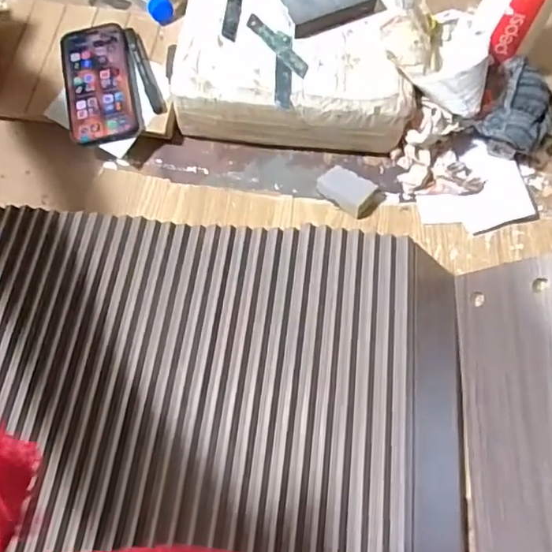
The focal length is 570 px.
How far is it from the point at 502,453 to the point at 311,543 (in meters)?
0.20

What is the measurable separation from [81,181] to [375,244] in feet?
1.20

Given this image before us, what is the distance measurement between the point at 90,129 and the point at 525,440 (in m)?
0.54

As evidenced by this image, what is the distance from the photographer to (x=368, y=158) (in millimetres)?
686

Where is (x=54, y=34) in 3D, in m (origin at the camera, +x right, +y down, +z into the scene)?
(-0.287, -0.312, 0.689)

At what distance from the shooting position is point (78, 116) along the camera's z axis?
0.64 metres

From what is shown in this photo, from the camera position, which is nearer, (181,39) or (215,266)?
(215,266)

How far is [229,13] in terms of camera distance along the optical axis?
61.9cm

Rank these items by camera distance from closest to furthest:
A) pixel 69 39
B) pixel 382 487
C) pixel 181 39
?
pixel 382 487
pixel 181 39
pixel 69 39

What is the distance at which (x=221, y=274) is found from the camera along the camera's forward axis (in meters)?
0.52

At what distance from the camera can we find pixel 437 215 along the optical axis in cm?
65.5

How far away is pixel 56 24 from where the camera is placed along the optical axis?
69.4 cm

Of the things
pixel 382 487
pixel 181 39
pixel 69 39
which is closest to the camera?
pixel 382 487

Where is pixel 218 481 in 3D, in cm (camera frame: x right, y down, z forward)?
(-4.6, 15.7, 45.7)

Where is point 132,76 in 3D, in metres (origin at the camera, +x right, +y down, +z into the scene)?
(-0.174, -0.243, 0.661)

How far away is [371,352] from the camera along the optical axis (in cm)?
50.2

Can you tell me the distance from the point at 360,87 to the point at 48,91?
37.7 centimetres

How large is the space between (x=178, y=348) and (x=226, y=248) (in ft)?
0.34

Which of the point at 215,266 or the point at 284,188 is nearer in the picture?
the point at 215,266

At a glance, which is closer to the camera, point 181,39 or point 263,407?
point 263,407

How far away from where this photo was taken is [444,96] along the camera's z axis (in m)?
0.61

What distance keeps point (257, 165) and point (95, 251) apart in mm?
242

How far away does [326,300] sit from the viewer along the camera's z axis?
1.702 ft
